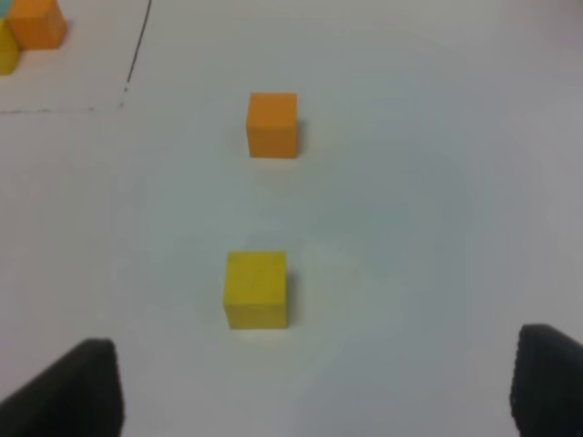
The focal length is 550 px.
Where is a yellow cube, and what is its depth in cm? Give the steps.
Pixel: (253, 300)
Endpoints: (255, 252), (255, 329)
Size in pixels = 329 - 252 = 77 px
Physical size ~ 5.1 cm
Distance from the camera = focal length * physical size / size in pixels = 550 * 5.1 / 77 = 36.4 cm
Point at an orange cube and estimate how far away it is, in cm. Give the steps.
Pixel: (271, 116)
Endpoints: (271, 94), (271, 157)
Size in pixels = 157 - 94 = 63 px
Physical size ~ 5.1 cm
Distance from the camera = focal length * physical size / size in pixels = 550 * 5.1 / 63 = 44.5 cm
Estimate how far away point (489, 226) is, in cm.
43.1
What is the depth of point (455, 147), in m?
0.483
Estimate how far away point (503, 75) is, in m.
0.544
